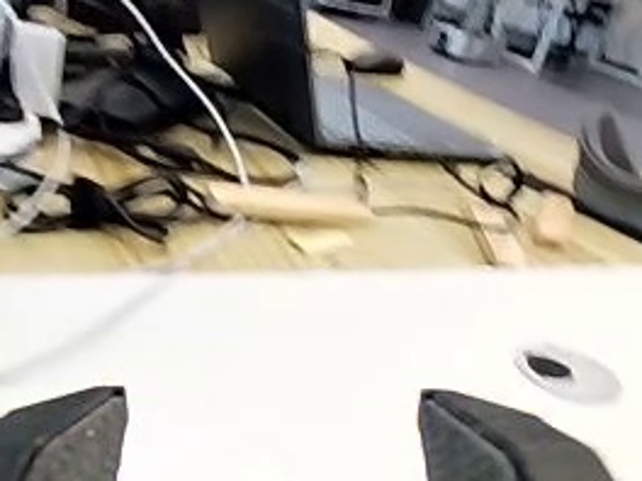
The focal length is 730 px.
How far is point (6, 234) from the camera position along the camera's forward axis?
17.84 inches

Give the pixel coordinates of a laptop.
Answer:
[261,10]

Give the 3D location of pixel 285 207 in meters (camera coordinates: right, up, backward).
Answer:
(-0.028, 0.024, -0.588)

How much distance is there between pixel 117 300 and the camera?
40.3 cm

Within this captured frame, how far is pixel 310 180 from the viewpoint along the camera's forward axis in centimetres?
70.0

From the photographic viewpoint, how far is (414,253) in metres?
0.578

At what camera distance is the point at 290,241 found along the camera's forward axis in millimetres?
551

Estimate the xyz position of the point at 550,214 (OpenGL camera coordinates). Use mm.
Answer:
(217, 21, -732)

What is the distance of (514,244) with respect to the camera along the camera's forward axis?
65.8 centimetres

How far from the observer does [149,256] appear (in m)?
0.471

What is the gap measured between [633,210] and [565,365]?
337 mm

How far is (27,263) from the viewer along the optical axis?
424 millimetres
